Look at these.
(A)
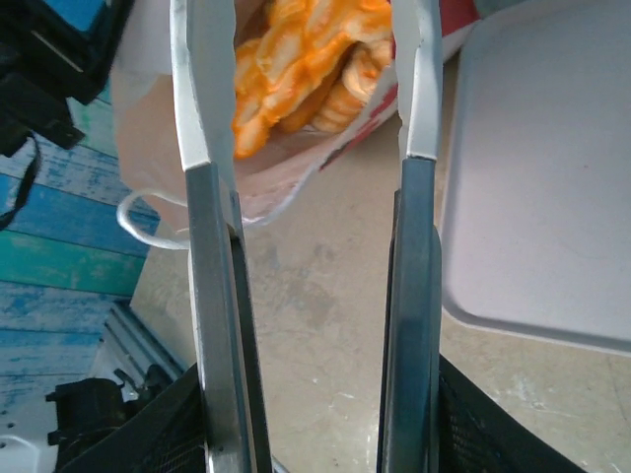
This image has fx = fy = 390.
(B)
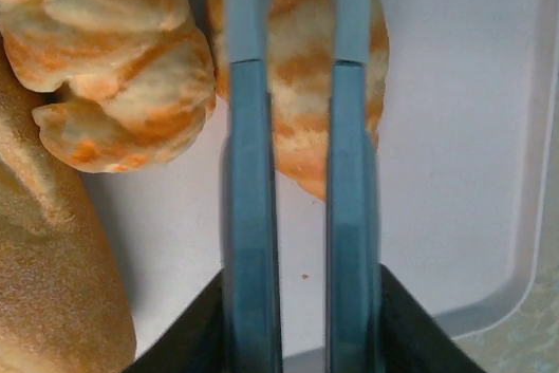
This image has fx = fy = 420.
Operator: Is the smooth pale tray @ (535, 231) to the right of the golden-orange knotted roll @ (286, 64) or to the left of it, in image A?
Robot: Right.
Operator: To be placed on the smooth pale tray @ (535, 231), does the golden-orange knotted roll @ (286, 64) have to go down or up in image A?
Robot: Down.
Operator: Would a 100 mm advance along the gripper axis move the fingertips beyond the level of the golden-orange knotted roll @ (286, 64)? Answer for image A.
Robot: No.
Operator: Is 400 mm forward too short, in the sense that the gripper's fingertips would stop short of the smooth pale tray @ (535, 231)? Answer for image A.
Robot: No.
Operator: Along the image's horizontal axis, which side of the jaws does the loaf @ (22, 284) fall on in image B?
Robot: Left.
